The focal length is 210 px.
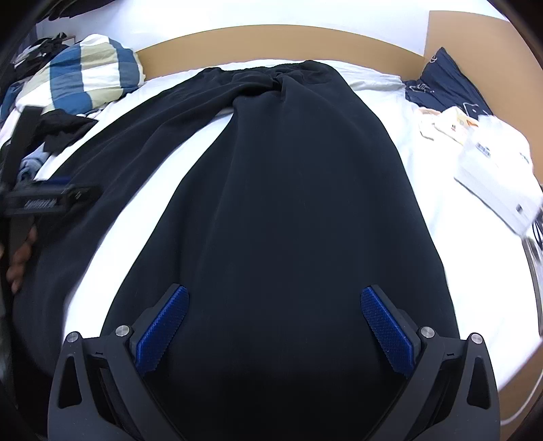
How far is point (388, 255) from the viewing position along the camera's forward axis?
0.111m

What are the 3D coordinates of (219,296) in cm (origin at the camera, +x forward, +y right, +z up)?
(10.5, -2.8, -3.7)

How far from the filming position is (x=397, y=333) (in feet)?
0.204

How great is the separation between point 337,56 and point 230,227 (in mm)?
1069

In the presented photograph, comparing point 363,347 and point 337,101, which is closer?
point 363,347

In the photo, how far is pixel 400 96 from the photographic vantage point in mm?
481

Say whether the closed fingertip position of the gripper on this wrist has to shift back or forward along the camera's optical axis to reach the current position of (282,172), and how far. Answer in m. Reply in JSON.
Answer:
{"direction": "forward", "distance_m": 0.033}

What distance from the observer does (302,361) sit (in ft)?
0.296

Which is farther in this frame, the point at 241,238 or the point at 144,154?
the point at 144,154

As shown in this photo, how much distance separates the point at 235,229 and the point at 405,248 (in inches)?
4.25

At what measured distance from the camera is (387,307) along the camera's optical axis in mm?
77

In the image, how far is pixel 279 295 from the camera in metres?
0.105

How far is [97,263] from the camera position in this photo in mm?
121

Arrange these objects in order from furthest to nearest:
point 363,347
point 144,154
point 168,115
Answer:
point 168,115
point 144,154
point 363,347

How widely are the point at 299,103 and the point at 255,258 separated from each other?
235 mm

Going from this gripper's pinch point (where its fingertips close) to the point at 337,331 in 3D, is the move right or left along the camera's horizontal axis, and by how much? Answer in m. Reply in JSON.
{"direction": "right", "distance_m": 0.032}

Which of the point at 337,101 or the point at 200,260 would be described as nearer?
the point at 200,260

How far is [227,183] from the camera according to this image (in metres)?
0.157

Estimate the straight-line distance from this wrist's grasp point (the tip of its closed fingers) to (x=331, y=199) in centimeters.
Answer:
7.1

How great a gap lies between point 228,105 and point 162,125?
0.116 m

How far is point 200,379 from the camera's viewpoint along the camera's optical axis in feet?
0.267

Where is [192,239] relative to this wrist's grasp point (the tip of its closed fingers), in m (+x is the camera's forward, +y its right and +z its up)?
(0.000, -0.054, 0.029)

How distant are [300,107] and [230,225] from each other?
205 millimetres

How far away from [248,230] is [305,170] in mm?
71

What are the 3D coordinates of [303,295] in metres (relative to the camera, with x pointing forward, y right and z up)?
(0.105, 0.016, -0.036)

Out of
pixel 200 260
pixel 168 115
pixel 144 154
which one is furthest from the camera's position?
pixel 168 115

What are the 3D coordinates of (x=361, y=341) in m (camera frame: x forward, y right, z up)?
(0.090, 0.045, -0.059)
